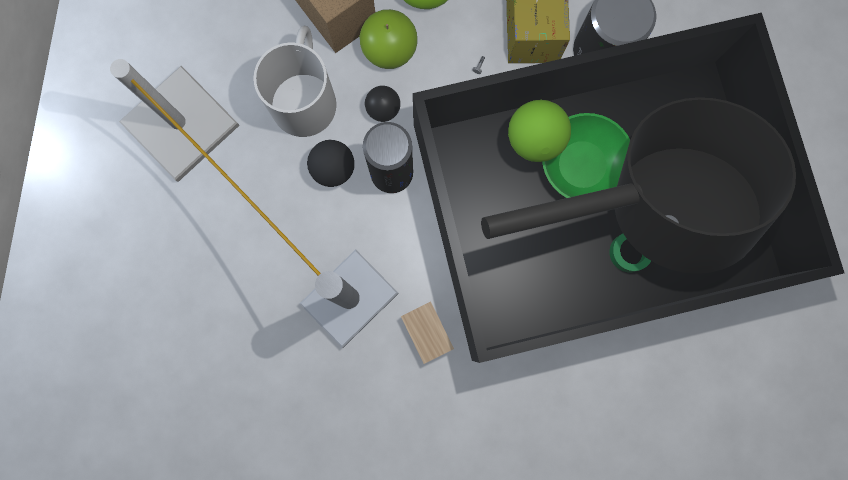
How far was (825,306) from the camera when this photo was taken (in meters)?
0.92

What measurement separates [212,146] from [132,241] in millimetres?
151

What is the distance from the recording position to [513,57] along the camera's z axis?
3.093 feet

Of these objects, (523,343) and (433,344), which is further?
(433,344)

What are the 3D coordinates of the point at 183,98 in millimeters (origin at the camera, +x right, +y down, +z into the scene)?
(-297, -175, 940)

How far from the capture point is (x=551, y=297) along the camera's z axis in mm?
920

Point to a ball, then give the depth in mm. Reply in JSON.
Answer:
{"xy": [382, 103], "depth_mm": 911}

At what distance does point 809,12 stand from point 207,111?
77.3 centimetres

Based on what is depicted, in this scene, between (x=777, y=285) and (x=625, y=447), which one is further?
(x=625, y=447)

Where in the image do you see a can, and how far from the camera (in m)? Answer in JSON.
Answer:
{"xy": [615, 24], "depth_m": 0.856}

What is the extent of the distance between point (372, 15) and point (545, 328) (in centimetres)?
43.0

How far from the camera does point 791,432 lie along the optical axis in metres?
0.90

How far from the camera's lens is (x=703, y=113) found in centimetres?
84.7

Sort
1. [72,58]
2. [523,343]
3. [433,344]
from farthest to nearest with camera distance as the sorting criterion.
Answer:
[72,58] → [433,344] → [523,343]

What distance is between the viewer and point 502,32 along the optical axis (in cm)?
96.9

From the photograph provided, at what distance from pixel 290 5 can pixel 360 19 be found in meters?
0.11

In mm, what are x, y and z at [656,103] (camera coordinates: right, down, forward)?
(291, -171, 954)

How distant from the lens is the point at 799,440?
35.49 inches

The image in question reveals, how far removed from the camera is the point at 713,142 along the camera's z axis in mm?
883
